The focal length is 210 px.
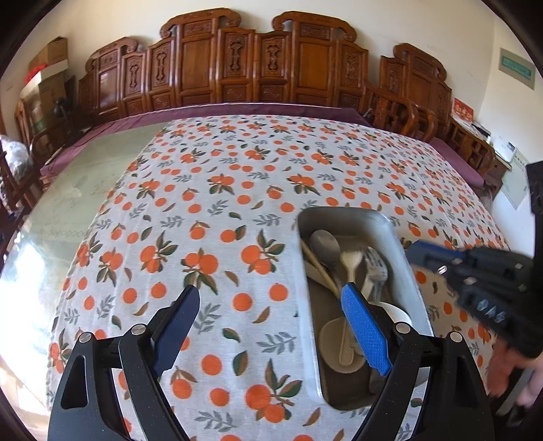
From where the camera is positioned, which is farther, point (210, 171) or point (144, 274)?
point (210, 171)

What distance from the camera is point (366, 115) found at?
1001 mm

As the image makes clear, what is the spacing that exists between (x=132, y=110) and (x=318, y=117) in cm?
122.9

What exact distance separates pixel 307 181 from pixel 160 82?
4.281ft

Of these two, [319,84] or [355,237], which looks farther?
[319,84]

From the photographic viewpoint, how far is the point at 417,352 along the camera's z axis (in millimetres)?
50

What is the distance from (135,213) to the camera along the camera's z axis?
292mm

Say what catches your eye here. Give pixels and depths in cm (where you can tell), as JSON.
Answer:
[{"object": "pale plastic spoon", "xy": [350, 261], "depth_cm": 22.1}, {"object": "fork", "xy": [375, 268], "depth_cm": 21.6}, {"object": "tablecloth", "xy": [237, 190], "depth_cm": 33.6}, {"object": "metal spoon", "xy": [325, 242], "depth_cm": 25.2}, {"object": "glass-topped table", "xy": [85, 190]}, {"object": "metal tray", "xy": [345, 217], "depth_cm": 25.2}]

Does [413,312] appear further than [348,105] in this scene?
No

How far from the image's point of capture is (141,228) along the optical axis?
0.897 feet

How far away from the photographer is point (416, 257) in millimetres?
143

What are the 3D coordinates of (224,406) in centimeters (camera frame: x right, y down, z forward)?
(-4.4, 16.5, 14.0)

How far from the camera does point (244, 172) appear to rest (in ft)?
1.214

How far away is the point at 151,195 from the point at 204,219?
0.419ft

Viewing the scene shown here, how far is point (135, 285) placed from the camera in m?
0.214

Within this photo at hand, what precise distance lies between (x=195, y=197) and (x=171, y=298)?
172mm

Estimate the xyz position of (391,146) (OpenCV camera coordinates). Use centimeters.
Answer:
(37.5, -26.4, 53.2)

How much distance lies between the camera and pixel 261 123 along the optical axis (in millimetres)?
539
